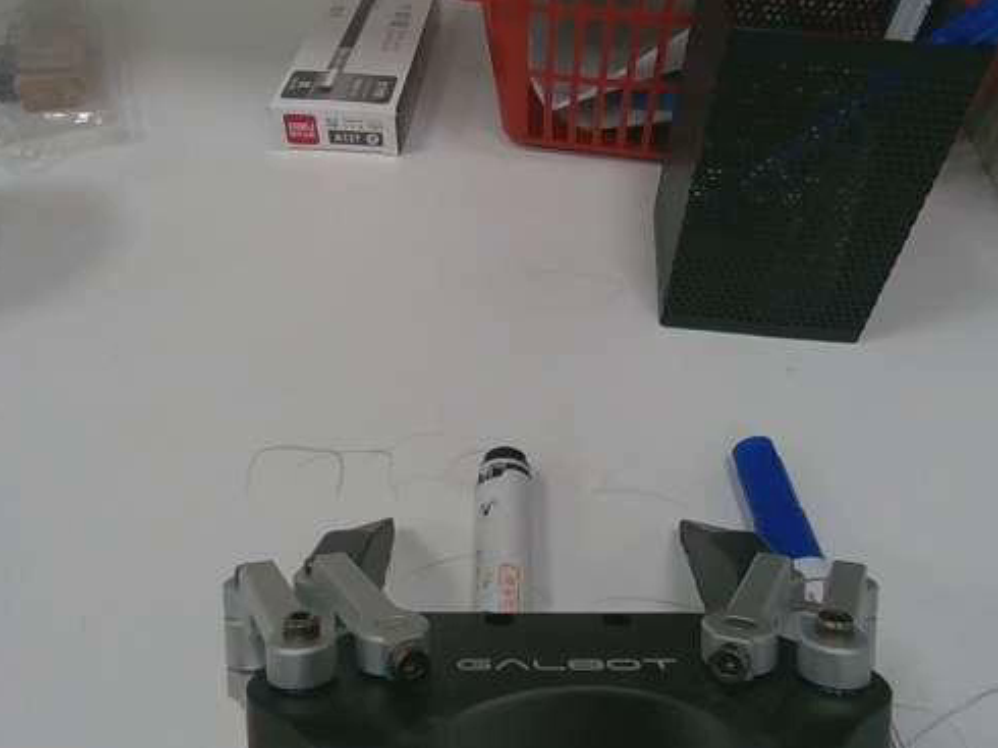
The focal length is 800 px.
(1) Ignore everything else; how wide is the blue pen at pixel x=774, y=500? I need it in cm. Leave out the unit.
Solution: 1.5
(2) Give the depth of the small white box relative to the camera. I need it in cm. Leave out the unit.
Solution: 37.4
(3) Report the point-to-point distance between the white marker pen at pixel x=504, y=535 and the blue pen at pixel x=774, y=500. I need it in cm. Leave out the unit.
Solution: 7.7
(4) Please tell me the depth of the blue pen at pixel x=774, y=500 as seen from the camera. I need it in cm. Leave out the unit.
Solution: 22.3
